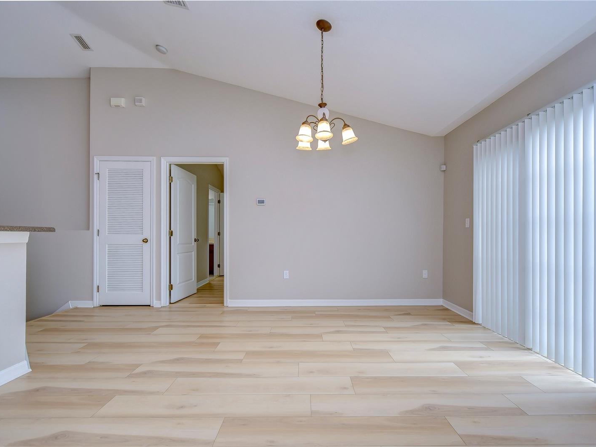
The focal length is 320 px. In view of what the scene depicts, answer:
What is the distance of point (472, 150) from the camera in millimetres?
3963

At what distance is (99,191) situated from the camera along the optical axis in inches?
190

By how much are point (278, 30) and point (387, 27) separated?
1.11m

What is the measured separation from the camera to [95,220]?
4.80 m

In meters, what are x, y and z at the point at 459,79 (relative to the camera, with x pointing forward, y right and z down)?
(3.21, 1.67, -1.49)

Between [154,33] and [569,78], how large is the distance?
4.33 meters

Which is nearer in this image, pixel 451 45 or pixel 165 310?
pixel 451 45

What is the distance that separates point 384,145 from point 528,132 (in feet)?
6.89

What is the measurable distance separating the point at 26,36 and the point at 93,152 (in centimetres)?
156

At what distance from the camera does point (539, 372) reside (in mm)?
2389

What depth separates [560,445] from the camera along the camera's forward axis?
1.57 metres

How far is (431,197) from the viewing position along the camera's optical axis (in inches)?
189

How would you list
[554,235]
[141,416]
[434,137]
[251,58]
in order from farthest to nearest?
[434,137], [251,58], [554,235], [141,416]

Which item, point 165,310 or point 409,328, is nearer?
point 409,328

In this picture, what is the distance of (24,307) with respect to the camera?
245 centimetres

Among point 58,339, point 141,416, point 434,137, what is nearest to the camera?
point 141,416

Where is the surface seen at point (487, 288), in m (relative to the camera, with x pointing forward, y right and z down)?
(3.57, 2.19, 0.74)

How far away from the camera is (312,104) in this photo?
4.76 meters

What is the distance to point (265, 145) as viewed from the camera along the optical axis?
4.80m

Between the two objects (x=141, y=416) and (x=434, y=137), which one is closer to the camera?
(x=141, y=416)

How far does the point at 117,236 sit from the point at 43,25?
110 inches

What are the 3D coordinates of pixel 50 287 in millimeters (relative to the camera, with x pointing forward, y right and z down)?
(4783, -3664, 946)

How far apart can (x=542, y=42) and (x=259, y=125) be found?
3454 millimetres
